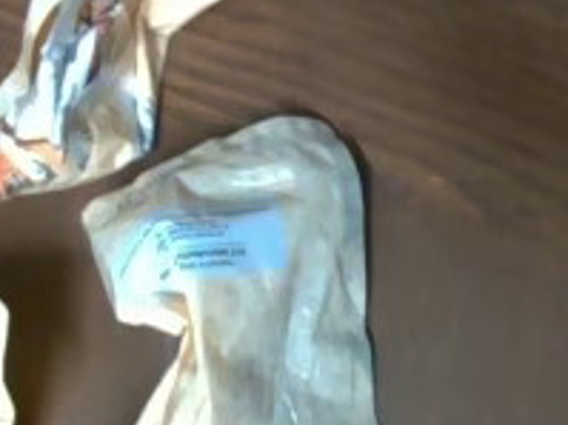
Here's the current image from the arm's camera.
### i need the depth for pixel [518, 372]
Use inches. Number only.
14.8

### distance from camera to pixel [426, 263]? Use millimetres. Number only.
392

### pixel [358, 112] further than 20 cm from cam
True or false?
True

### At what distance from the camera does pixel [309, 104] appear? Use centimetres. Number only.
41.4

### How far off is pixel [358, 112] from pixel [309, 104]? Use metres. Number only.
0.022

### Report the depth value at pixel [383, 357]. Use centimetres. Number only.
38.6

